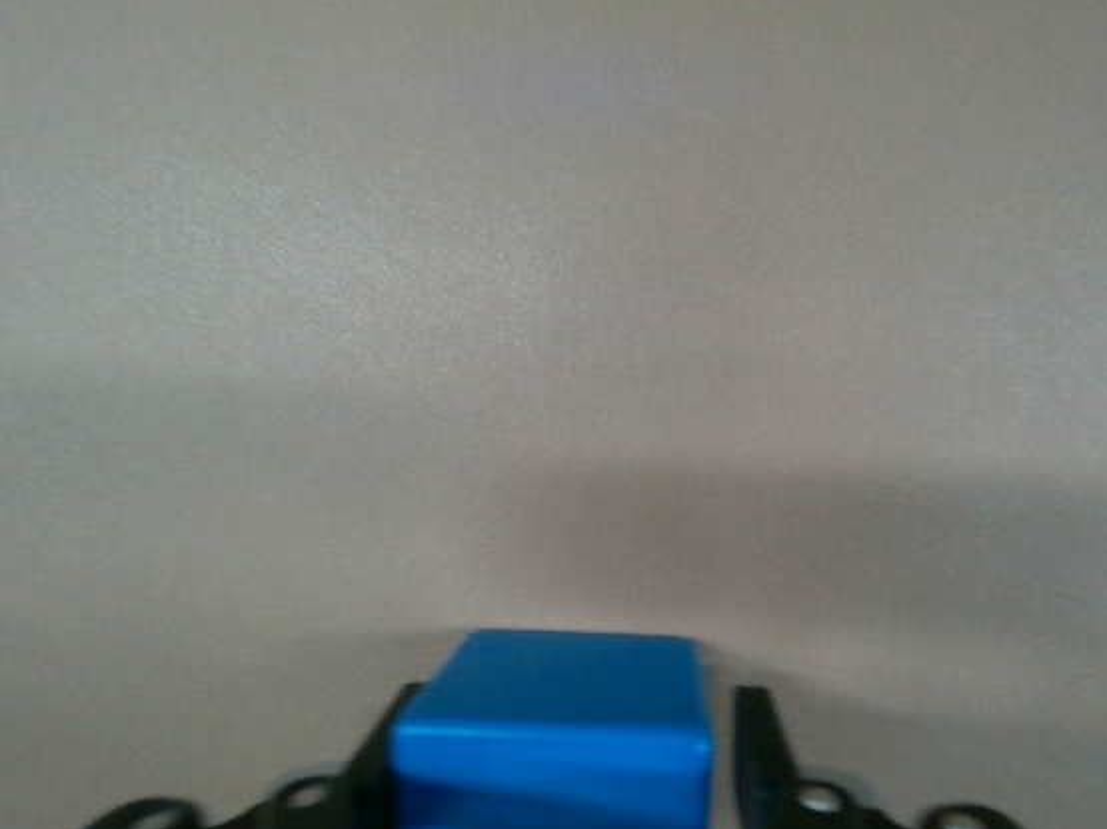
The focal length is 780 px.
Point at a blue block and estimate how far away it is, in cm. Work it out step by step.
Pixel: (552, 756)
Edge pixels: (396, 776), (708, 776)
Apparent size = 708 − 396 = 312 px
Real size ≈ 4.9 cm
Depth = focal length × real size ÷ apparent size = 780 × 4.9 ÷ 312 = 12.3 cm
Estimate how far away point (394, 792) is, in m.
0.123
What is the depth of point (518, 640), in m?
0.160
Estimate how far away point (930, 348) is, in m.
0.160
